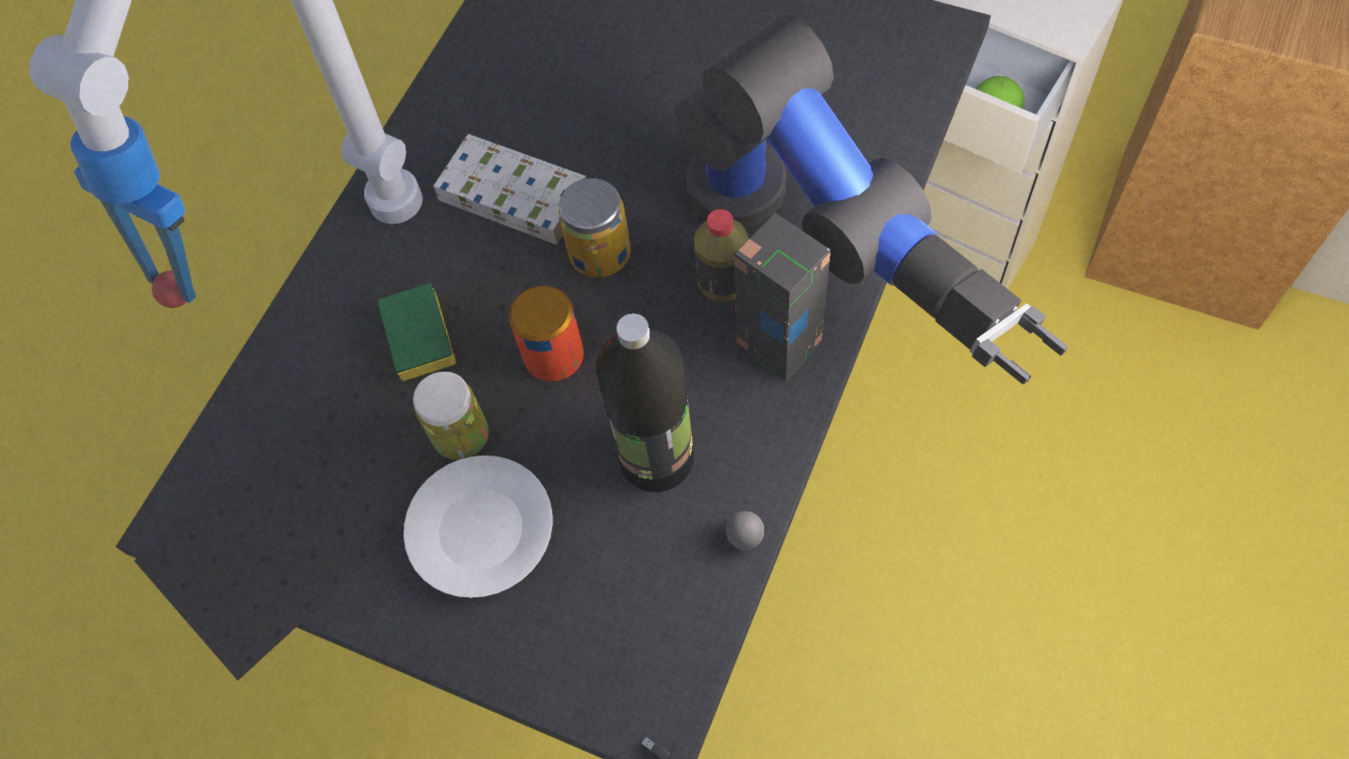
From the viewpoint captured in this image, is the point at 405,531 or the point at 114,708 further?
the point at 114,708

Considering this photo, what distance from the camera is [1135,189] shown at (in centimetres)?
219.8

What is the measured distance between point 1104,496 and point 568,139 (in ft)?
4.056

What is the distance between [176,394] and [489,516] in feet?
4.368

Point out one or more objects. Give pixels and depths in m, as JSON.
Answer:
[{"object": "ball", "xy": [745, 530], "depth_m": 1.355}, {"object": "plug", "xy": [655, 749], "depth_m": 1.284}]

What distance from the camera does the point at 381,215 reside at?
1.600 metres

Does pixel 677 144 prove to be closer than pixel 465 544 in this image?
No

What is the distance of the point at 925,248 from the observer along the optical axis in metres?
1.314

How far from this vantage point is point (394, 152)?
5.000ft

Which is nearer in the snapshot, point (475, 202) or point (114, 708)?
point (475, 202)

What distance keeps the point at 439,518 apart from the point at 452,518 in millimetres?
14

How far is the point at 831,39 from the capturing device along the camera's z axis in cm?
171.5

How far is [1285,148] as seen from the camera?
1.978m

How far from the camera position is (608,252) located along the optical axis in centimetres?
151.2

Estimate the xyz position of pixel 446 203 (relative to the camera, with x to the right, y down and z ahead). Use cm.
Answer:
(-30.0, -23.2, 162.8)

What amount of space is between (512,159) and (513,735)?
104.8 centimetres

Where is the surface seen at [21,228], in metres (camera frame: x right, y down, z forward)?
(-1.425, -0.329, 2.696)

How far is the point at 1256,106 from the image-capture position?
192.7 centimetres
